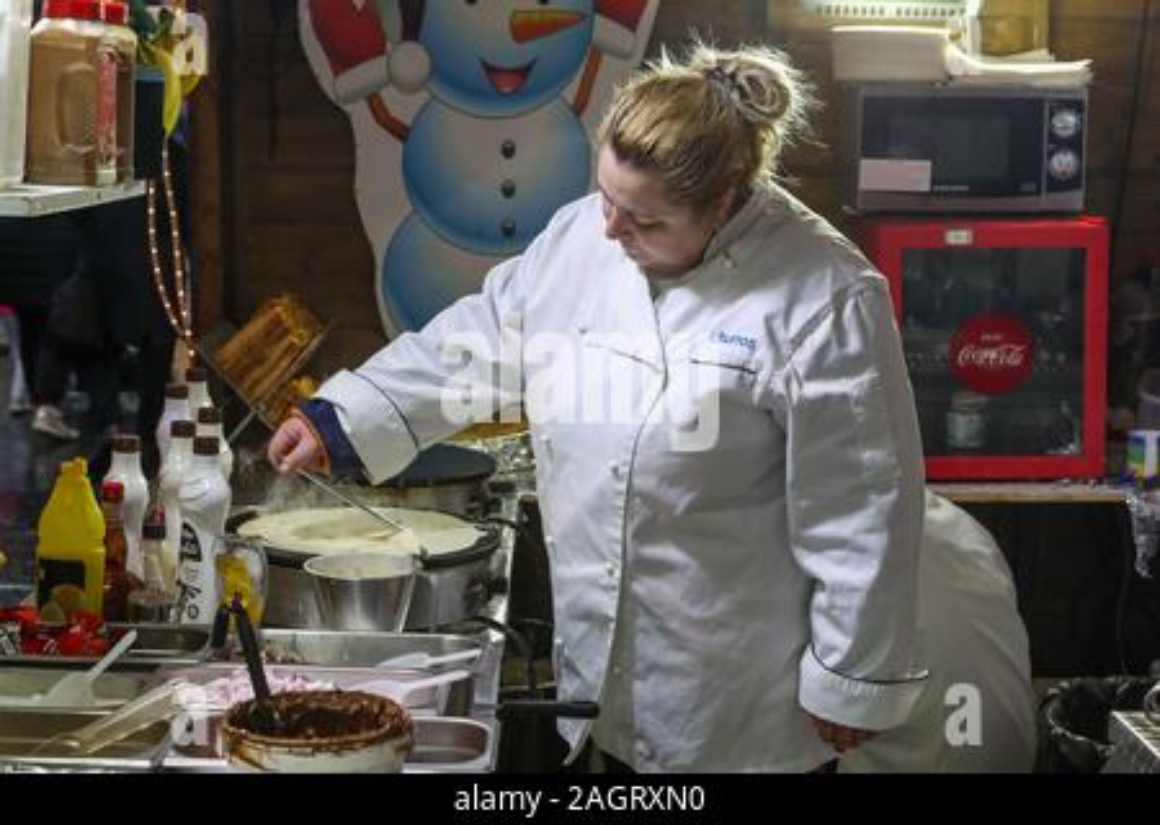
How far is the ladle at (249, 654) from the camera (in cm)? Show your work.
Edge pixels: (231, 600), (271, 730)
Real size ≈ 15.8 cm
Size in pixels = √((271 − 231)² + (730 − 600)²) = 136 px
Focal length ≈ 1680 px
Depth = focal length × real size / size in pixels = 1680 × 15.8 / 136 = 195.2 cm
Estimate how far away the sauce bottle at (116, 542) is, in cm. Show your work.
Edge pixels: (112, 480), (118, 622)
Real size ≈ 21.4 cm
Size in pixels = √((118 − 112)² + (622 − 480)²) = 142 px
Depth = focal length × real size / size in pixels = 1680 × 21.4 / 142 = 253.2 cm
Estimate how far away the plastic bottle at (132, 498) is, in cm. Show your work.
Edge pixels: (113, 437), (142, 577)
Real size ≈ 22.1 cm
Size in pixels = √((142 − 113)² + (577 − 437)²) = 143 px
Depth = focal length × real size / size in pixels = 1680 × 22.1 / 143 = 259.6 cm
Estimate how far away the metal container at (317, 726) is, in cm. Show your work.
Edge pixels: (221, 731), (413, 731)
Real size ≈ 21.4 cm
Size in pixels = 413 − 221 = 192 px
Depth = focal length × real size / size in pixels = 1680 × 21.4 / 192 = 187.2 cm
